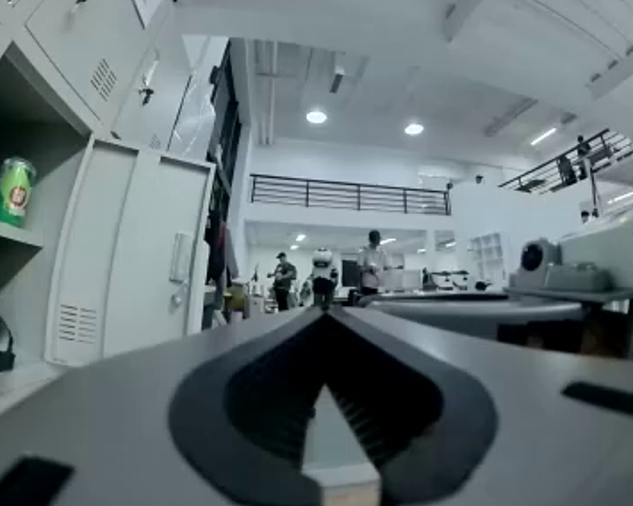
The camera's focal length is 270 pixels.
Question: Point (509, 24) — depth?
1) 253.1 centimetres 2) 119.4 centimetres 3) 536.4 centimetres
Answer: 2)

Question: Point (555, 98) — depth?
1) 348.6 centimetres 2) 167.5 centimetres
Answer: 2)

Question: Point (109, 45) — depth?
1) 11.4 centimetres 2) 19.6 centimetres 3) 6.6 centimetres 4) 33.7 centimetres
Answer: 4)

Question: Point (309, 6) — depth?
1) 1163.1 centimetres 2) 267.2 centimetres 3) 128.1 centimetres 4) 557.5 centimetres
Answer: 3)

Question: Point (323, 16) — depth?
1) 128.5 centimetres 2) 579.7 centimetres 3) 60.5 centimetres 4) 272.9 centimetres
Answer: 1)

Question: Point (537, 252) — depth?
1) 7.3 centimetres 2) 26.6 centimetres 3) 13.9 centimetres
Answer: 3)

